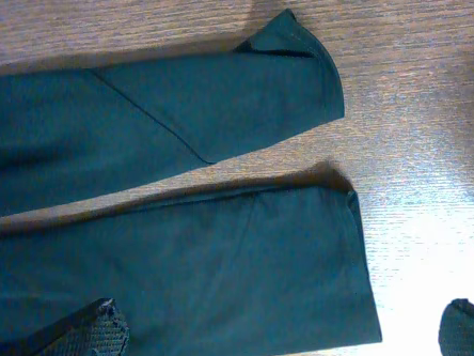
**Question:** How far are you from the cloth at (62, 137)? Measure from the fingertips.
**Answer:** 216 mm.

